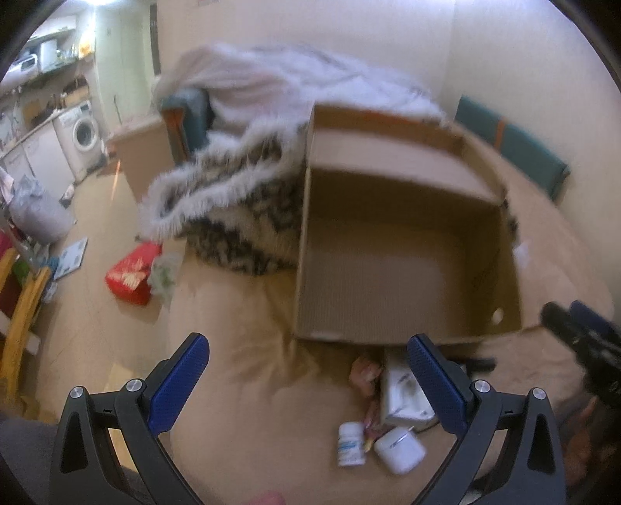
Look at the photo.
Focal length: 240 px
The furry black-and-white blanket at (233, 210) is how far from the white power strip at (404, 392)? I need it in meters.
Roughly 0.300 meters.
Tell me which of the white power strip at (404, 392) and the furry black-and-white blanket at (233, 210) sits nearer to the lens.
The white power strip.
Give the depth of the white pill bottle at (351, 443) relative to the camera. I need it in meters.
Roughly 0.179 meters.
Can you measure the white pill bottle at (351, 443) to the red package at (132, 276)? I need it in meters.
Roughly 0.927 meters.
